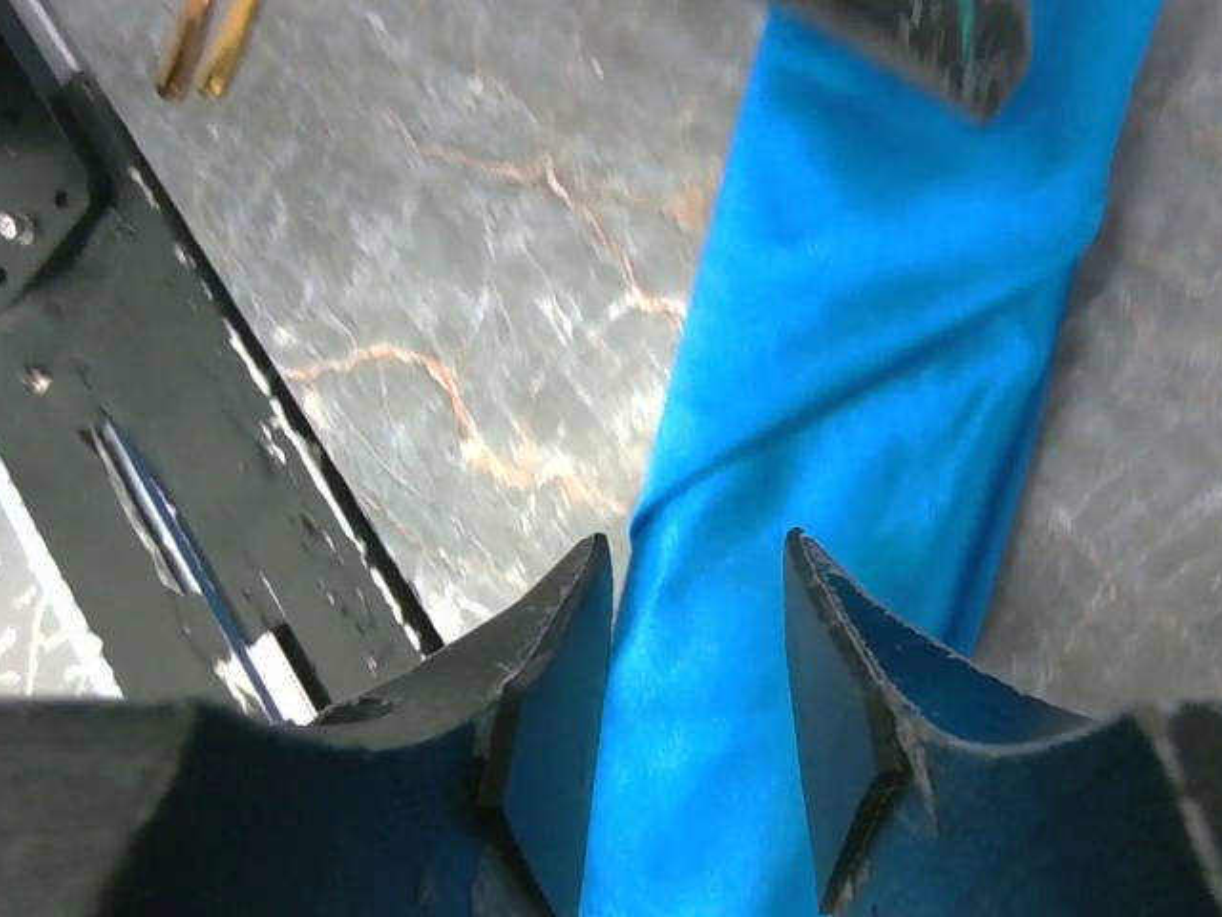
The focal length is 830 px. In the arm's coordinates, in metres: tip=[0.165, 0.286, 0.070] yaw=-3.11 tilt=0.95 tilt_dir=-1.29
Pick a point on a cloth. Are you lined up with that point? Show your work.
Cloth: at (904, 224)
Spot straight below the gripper: (768, 534)
Gap right in the image ≈ 0.032 m
Gap up in the image ≈ 0.071 m
Image right, in the arm's axes = (cos(yaw), sin(yaw)) = (cos(-3.11), sin(-3.11)) = (-1.000, -0.032)
Image up, in the arm's axes = (-sin(yaw), cos(yaw)) = (0.032, -1.000)
Move = gap right × image right + gap up × image up = 0.032 × (-1.000, -0.032) + 0.071 × (0.032, -1.000) = (-0.030, -0.072) m
Goal = tip + move = (0.165, 0.286) + (-0.030, -0.072) = (0.135, 0.214) m
Length of the move = √((-0.030)² + (-0.072)²) = 0.078 m
Lined up (within 0.02 m)? 0.078 ≥ 0.02, so no
